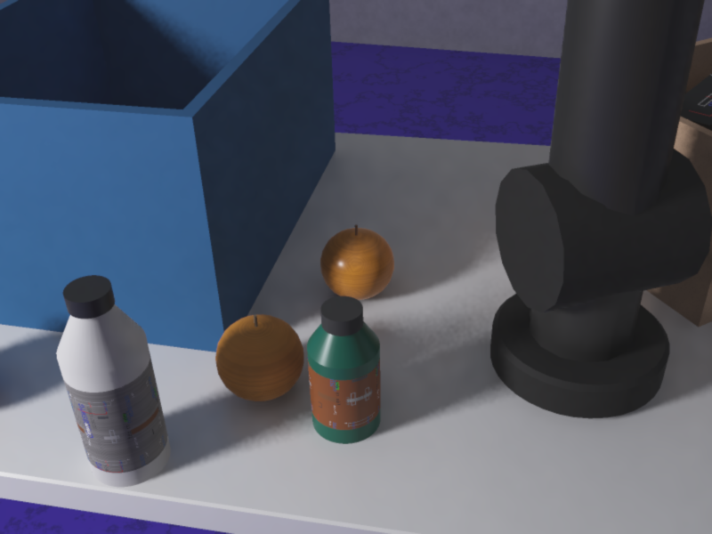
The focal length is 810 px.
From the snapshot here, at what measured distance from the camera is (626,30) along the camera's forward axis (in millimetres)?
486

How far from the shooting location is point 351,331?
1.857 ft

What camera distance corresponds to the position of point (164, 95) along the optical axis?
1017mm

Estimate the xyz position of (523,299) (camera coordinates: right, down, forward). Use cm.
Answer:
(12.8, 2.5, 61.7)

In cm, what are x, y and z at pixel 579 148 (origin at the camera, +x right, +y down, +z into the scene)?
(14.9, -7.9, 53.9)

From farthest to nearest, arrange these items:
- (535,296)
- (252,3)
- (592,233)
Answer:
(252,3)
(535,296)
(592,233)

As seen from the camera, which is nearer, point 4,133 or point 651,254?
point 651,254

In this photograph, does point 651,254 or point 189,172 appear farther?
point 189,172

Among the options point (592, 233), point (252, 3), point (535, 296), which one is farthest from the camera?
point (252, 3)

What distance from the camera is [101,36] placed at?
0.99 metres

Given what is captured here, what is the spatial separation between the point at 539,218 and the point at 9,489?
436mm

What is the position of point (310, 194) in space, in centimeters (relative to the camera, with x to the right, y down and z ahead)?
(-5.2, -8.2, 92.0)

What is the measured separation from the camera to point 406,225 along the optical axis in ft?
2.85

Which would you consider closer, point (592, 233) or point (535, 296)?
point (592, 233)

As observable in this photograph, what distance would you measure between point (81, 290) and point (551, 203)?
1.029ft

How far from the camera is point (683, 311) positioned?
2.382 feet

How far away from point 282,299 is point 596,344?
11.54 inches

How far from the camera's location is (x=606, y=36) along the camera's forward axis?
492 mm

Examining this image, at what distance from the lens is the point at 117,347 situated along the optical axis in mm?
524

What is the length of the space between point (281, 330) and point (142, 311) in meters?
0.14

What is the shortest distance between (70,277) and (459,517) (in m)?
0.38

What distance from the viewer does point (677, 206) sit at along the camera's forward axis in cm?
56.2

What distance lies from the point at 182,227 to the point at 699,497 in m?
0.43
